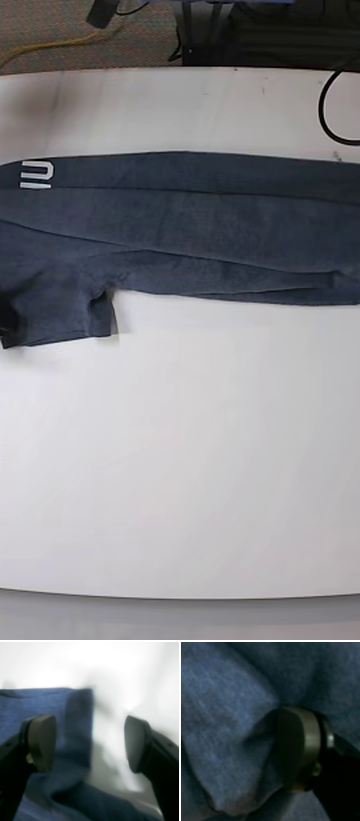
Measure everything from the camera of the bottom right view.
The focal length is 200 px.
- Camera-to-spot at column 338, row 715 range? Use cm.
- 9.8 centimeters.
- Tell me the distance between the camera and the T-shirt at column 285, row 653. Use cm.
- 8.6 centimeters.
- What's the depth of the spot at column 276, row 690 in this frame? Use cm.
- 9.4 centimeters.
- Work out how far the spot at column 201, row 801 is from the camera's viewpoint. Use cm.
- 9.7 centimeters.
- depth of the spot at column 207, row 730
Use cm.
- 8.6 centimeters.
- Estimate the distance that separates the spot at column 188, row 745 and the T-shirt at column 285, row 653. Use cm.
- 5.9 centimeters.
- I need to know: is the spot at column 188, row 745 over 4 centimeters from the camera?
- Yes.
